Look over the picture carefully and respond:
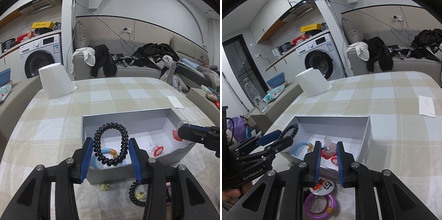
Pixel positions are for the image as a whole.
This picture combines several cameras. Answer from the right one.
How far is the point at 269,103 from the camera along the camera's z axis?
569mm

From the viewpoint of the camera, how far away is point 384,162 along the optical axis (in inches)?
5.70

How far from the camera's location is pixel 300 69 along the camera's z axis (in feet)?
5.344

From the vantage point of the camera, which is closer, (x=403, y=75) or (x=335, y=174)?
(x=335, y=174)

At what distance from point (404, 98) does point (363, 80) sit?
0.714 ft

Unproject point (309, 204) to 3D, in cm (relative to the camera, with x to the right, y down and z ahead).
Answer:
(-3.8, 15.8, 11.7)

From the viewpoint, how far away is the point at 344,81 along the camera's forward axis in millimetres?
500

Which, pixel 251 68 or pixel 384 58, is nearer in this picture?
pixel 384 58

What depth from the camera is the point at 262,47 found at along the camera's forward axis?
1.762 m

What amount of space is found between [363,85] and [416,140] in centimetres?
30.2

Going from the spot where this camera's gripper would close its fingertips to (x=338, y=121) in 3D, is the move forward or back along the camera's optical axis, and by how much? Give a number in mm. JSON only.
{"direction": "forward", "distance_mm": 68}

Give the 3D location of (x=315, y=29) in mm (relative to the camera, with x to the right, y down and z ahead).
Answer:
(-214, -1137, 1127)

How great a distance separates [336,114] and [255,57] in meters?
2.516

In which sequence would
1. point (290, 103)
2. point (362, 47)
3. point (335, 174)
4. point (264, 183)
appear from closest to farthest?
point (264, 183)
point (335, 174)
point (290, 103)
point (362, 47)

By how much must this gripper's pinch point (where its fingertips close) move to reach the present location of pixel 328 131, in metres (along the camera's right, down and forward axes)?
(-0.006, 0.003, 0.105)

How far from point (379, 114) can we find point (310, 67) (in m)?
1.445

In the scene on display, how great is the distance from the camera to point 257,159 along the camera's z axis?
104 mm

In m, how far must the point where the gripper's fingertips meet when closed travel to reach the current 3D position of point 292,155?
0.072

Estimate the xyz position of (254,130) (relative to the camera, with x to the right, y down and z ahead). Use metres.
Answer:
(-0.363, 0.089, 0.383)

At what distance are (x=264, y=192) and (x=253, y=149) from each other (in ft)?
0.537

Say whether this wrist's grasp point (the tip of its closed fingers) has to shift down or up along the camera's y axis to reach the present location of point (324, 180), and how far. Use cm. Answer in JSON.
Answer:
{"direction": "down", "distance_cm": 7.5}

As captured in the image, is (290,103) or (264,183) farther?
(290,103)

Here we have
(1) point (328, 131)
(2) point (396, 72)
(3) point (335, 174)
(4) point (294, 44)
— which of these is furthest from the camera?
(4) point (294, 44)

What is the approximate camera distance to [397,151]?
0.149 meters

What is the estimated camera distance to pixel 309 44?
1.217 metres

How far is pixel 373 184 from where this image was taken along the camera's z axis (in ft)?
0.190

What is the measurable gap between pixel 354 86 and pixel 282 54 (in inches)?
69.92
